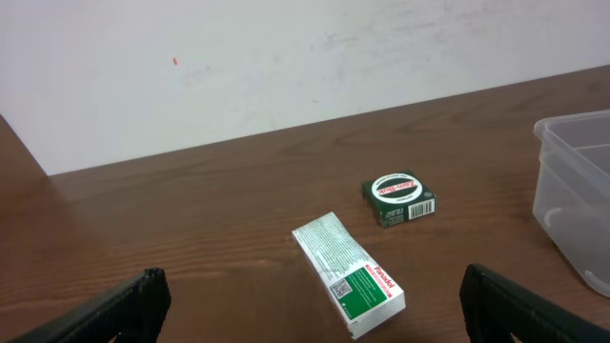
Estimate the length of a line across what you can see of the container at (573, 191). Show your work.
Real size ≈ 12.4 cm
Edge pixels: (571, 115), (571, 264)
Size in pixels = 264 - 115 = 149 px
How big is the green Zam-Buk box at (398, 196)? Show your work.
Real size ≈ 6.4 cm
Edge pixels: (370, 206), (427, 188)
Size in pixels = √((427 - 370)² + (206 - 188)²) = 60 px
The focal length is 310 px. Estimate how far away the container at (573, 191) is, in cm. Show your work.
Depth = focal length · real size / size in pixels = 310 · 12.4 / 149 = 25.8 cm
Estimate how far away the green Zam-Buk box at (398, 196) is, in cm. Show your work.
Depth = focal length · real size / size in pixels = 310 · 6.4 / 60 = 33.1 cm
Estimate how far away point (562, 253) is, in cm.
26.9
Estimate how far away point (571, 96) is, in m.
0.502
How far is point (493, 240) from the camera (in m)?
0.296
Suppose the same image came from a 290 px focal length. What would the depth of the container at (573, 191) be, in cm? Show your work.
Depth = focal length · real size / size in pixels = 290 · 12.4 / 149 = 24.1 cm
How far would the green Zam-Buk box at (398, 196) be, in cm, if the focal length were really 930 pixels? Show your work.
Depth = focal length · real size / size in pixels = 930 · 6.4 / 60 = 99.2 cm
